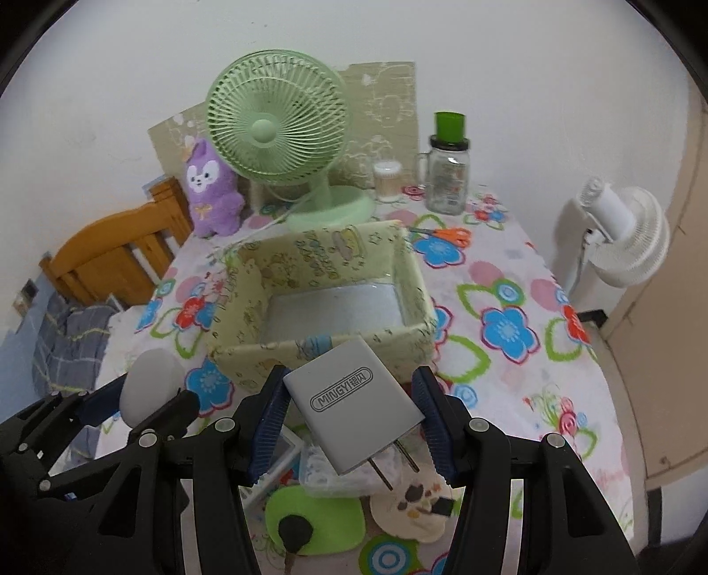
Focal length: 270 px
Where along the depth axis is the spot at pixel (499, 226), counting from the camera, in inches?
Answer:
Estimated at 16.7 in.
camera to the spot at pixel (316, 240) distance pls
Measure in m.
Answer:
That's 0.304 m.
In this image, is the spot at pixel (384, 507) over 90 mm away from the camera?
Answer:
Yes.
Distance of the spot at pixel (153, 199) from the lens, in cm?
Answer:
53.4 cm, roughly.
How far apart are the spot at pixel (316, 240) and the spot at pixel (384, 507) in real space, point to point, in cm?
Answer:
I'd say 28.2 cm.
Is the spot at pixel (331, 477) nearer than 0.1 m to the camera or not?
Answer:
No.
